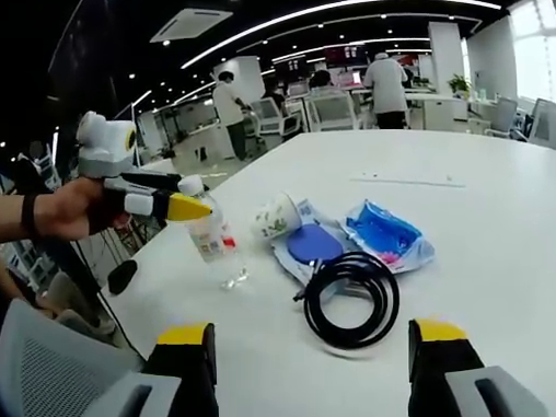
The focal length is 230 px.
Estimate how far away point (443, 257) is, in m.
0.306
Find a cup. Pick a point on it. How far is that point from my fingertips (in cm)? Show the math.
Where the fingertips would meet: pixel (329, 321), depth ~ 12.8 cm
Cup: pixel (278, 217), depth ~ 37.8 cm
Ahead = object depth - fingertip depth = 37.8 - 12.8 = 25.0 cm
Right of the fingertips ~ -6.3 cm
Down from the fingertips ~ -7.2 cm
Distance = sqrt(ahead**2 + right**2 + down**2) = sqrt(25.0**2 + (-6.3)**2 + (-7.2)**2) = 26.8 cm
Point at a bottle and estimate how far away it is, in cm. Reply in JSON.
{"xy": [210, 231], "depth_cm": 28.1}
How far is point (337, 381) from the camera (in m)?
0.196
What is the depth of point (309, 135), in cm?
115.6
